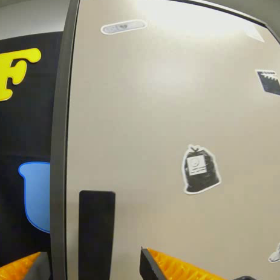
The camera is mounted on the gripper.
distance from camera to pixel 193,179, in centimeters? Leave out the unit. 19.7
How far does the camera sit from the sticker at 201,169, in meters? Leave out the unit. 0.200
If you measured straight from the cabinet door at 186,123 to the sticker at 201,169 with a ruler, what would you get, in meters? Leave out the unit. 0.057
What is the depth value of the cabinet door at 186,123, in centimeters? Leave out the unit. 20.8
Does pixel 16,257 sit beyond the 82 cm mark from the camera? No
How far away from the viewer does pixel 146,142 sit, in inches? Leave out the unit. 7.7
